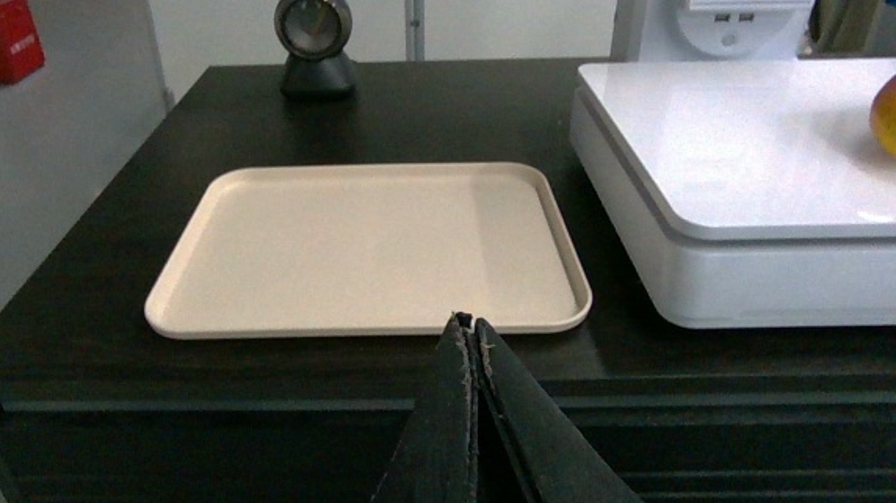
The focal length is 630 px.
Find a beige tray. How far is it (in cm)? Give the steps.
Position in the image: (351, 249)
Endpoints: (172, 254), (572, 246)
Span in the image = √((572 − 172)² + (254 − 246)²) = 400 px
Actual span ≈ 30.3 cm
Depth = focal length × actual span / span in the image = 630 × 30.3 / 400 = 47.7 cm
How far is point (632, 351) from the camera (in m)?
0.390
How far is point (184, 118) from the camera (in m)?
0.736
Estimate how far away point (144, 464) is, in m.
0.417
